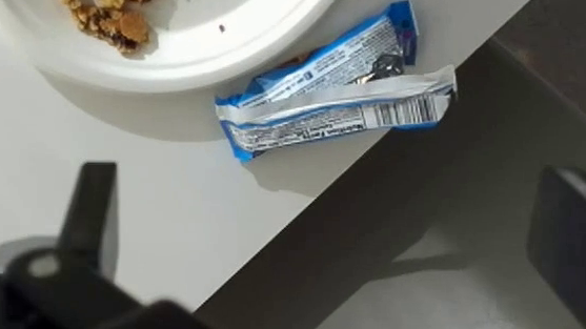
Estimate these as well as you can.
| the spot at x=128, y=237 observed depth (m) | 0.464 |
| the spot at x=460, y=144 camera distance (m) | 0.724 |
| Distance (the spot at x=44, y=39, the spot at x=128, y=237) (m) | 0.152 |
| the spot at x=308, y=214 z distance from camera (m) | 0.755 |
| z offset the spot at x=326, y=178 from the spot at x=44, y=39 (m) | 0.157 |
